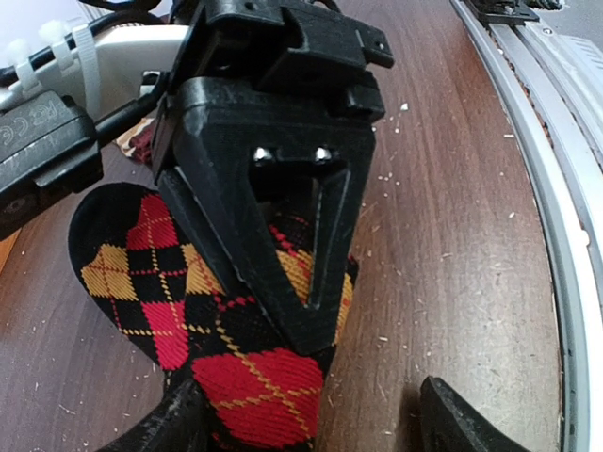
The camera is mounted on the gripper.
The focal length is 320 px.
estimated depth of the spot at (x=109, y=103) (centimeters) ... 8.5
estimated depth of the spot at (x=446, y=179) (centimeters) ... 14.9
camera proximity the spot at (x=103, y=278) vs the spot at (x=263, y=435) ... spot at (x=263, y=435)
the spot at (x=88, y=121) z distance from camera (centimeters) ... 6.8
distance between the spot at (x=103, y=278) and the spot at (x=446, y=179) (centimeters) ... 18.5
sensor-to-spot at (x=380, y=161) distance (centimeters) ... 16.6
